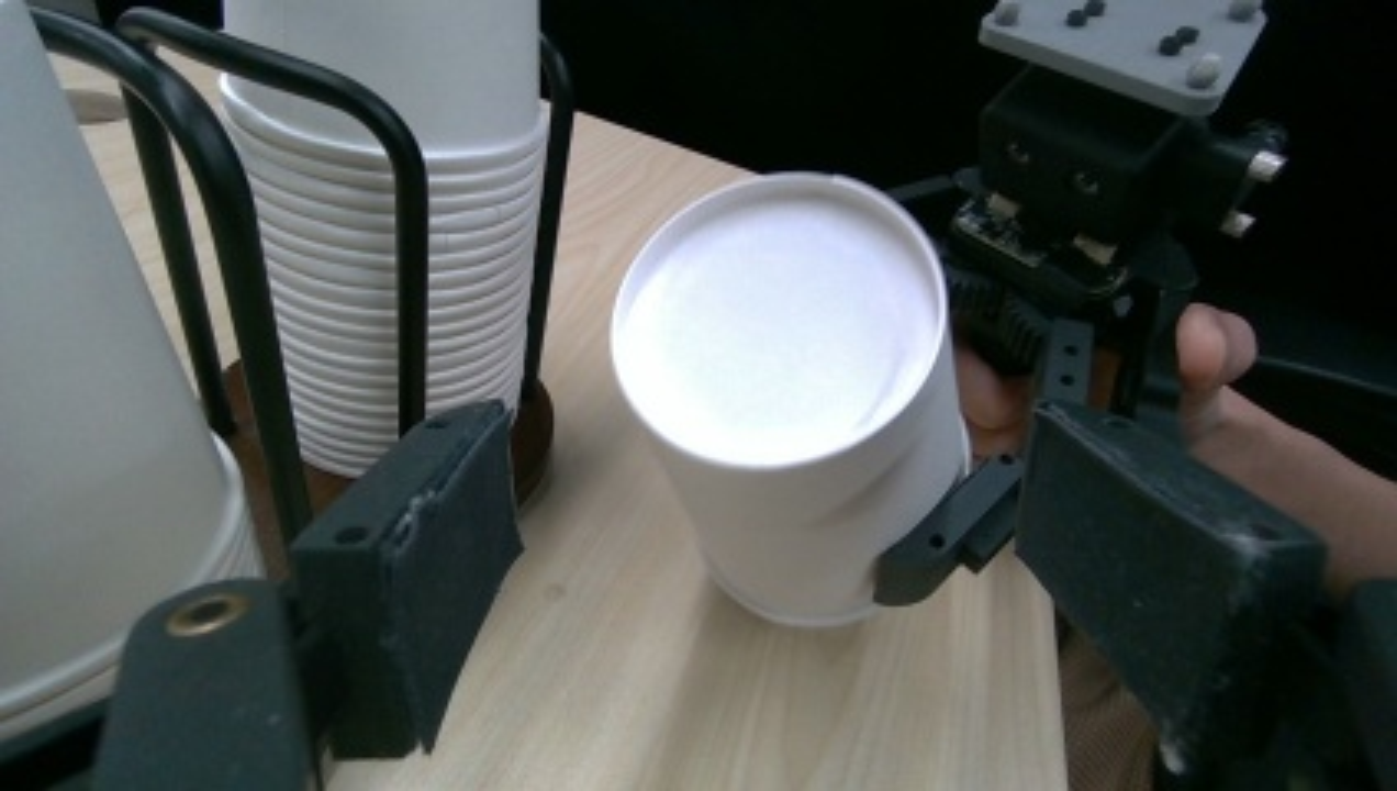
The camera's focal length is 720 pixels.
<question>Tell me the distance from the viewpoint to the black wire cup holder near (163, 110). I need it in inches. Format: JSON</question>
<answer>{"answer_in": 4}</answer>
